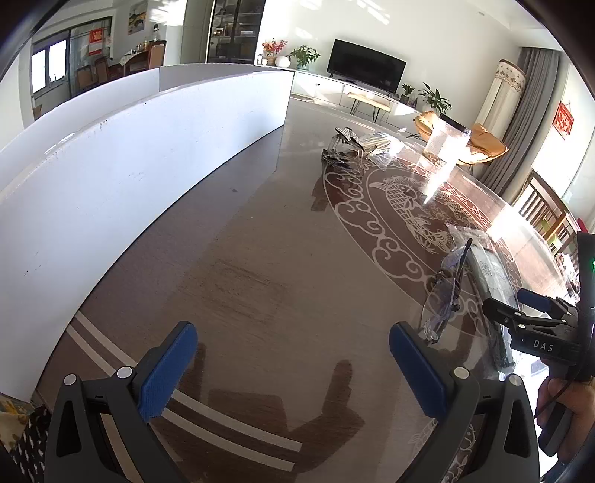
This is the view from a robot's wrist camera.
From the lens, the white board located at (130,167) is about 11.7 cm away.
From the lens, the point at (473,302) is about 17.9 cm away.
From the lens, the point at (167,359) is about 7.7 cm away.
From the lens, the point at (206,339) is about 12.3 cm away.
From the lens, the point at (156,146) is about 13.0 cm away.
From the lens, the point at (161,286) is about 13.6 cm away.
